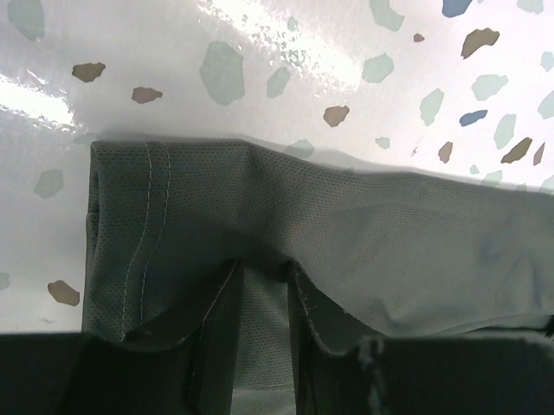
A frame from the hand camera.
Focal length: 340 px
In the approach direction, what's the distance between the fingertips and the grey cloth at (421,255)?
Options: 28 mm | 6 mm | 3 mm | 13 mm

28 mm

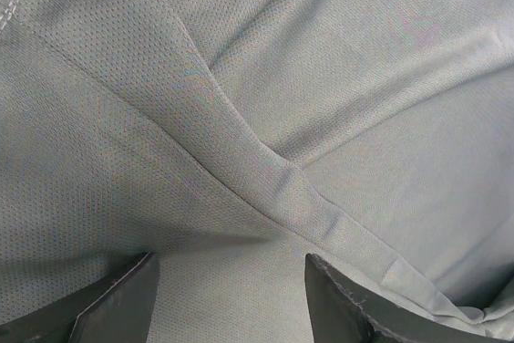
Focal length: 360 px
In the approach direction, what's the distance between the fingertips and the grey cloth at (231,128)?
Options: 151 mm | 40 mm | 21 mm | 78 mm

40 mm

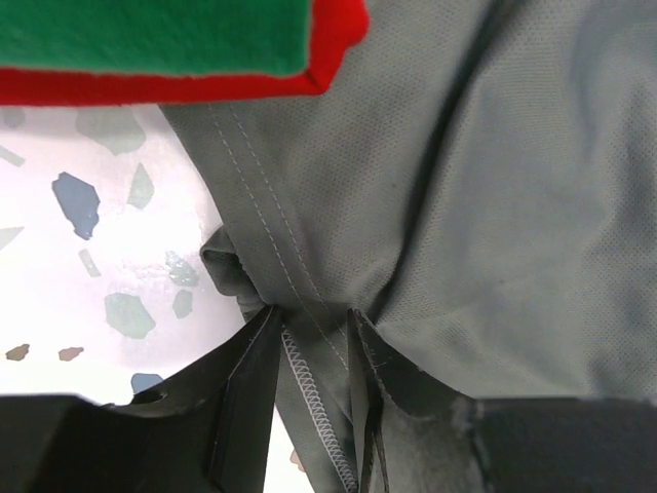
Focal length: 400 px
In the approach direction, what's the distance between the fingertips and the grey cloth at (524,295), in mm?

17 mm

